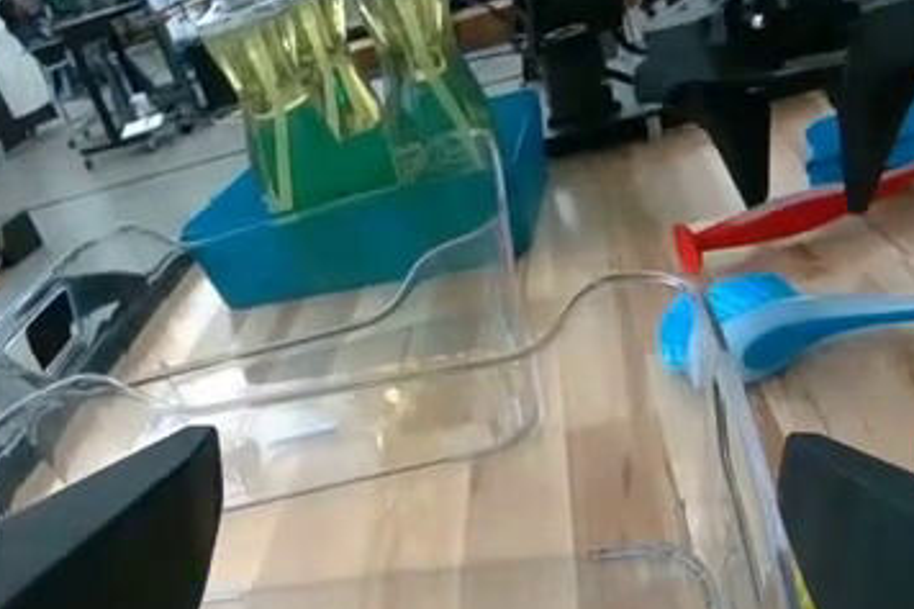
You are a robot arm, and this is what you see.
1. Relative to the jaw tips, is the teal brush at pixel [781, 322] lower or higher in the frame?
higher
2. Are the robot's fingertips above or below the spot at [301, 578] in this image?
above
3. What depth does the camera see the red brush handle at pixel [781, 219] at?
477 mm
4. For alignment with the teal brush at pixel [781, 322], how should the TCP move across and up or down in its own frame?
140 mm to the right / 67 mm down
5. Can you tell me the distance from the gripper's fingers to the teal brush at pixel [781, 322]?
298 mm
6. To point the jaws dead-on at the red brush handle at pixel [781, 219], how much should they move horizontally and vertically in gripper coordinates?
183 mm to the right / 47 mm down
